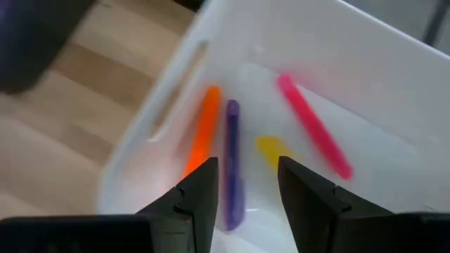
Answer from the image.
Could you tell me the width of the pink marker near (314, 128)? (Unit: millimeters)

14 mm.

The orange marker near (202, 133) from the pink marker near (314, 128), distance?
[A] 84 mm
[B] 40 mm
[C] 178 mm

A

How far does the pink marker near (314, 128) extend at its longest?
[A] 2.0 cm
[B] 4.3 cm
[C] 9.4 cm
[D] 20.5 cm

C

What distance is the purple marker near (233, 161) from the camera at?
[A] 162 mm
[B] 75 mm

A

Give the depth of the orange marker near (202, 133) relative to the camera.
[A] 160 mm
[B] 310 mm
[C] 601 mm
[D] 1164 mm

A

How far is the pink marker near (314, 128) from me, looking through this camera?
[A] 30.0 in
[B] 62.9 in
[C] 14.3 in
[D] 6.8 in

D

